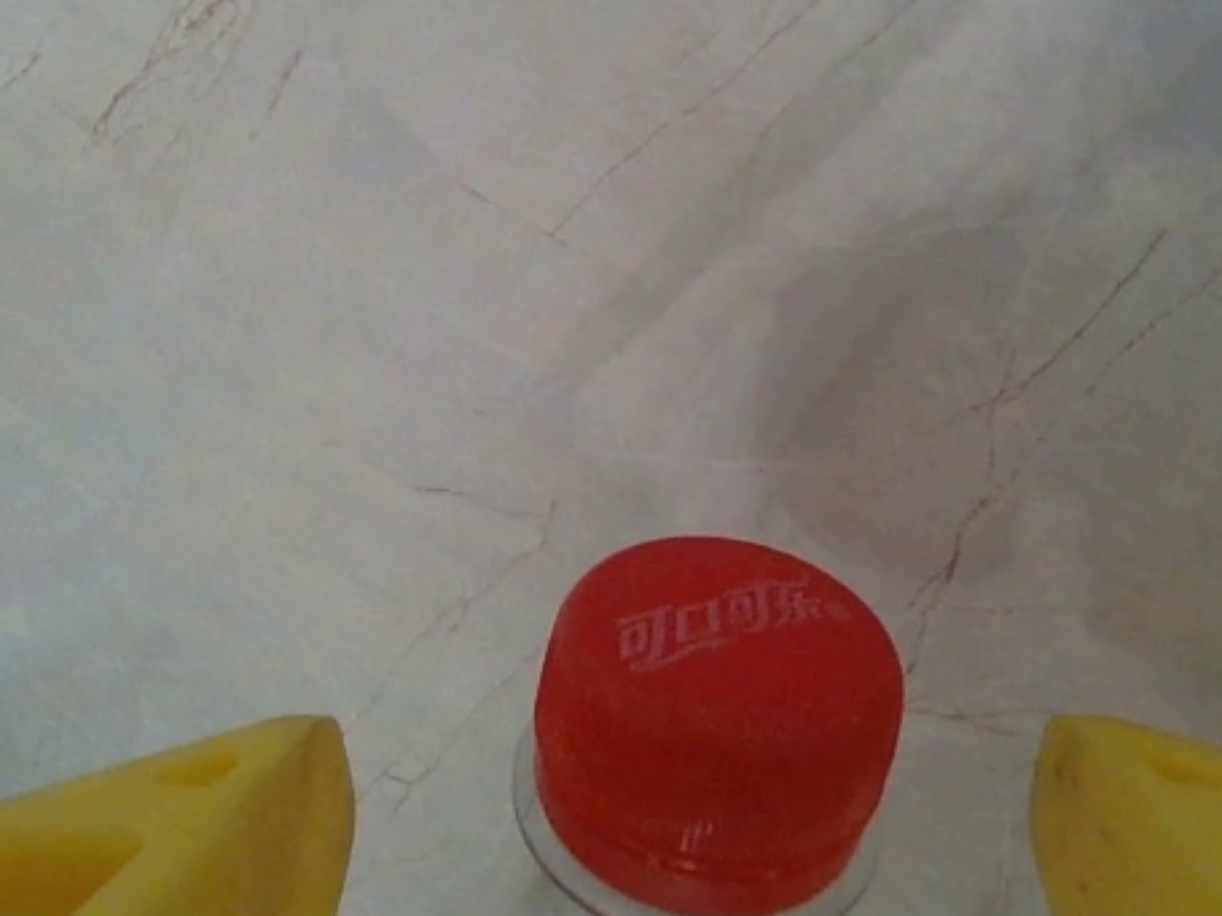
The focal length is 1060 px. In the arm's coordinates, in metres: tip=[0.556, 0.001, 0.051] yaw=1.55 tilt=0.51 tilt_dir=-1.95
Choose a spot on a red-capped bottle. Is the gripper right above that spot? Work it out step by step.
Red-capped bottle: at (702, 761)
Spot straight below the gripper: (691, 772)
Offset right in the image ≈ 0.007 m
Offset up in the image ≈ 0.011 m
Image right, in the arm's axes = (cos(yaw), sin(yaw)) = (cos(1.55), sin(1.55)) = (0.021, 1.000)
Image up, in the arm's axes = (-sin(yaw), cos(yaw)) = (-1.000, 0.021)
Move = offset right * image right + offset up * image up = 0.007 * (0.021, 1.000) + 0.011 * (-1.000, 0.021) = (-0.011, 0.007) m
Target = tip + move = (0.556, 0.001) + (-0.011, 0.007) = (0.545, 0.008) m
Length of the move = sqrt((-0.011)^2 + 0.007^2) = 0.013 m
Lined up (within 0.02 m)? 0.013 < 0.02, so yes
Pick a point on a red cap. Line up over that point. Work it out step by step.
Red cap: at (721, 686)
Spot straight below the gripper: (691, 772)
Offset right in the image ≈ 0.006 m
Offset up in the image ≈ 0.014 m
Image right, in the arm's axes = (cos(yaw), sin(yaw)) = (cos(1.55), sin(1.55)) = (0.021, 1.000)
Image up, in the arm's axes = (-sin(yaw), cos(yaw)) = (-1.000, 0.021)
Move = offset right * image right + offset up * image up = 0.006 * (0.021, 1.000) + 0.014 * (-1.000, 0.021) = (-0.014, 0.006) m
Target = tip + move = (0.556, 0.001) + (-0.014, 0.006) = (0.542, 0.007) m
Length of the move = sqrt((-0.014)^2 + 0.006^2) = 0.015 m
Lined up to begin with (within 0.02 m)? 0.015 < 0.02, so yes
